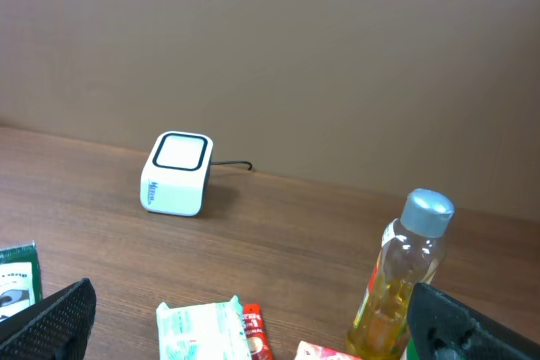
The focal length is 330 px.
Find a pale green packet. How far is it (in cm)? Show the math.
Position in the image: (202, 334)
Opposite edges: (159, 334), (243, 327)
Size in pixels = sqrt((243 - 159)^2 + (334 - 327)^2) = 84 px
Physical size: about 6.9 cm
Distance = focal length * physical size / size in pixels = 330 * 6.9 / 84 = 27.1 cm
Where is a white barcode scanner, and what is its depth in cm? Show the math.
Position in the image: (176, 171)
Opposite edges: (143, 168), (207, 177)
Size in pixels = sqrt((207 - 143)^2 + (177 - 168)^2) = 65 px
Physical size: about 9.3 cm
Distance = focal length * physical size / size in pixels = 330 * 9.3 / 65 = 47.2 cm
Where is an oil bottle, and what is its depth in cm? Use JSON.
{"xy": [413, 246], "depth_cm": 23.5}
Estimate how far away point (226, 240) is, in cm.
43.2
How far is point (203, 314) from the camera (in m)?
0.276
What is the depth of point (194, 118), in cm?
62.9
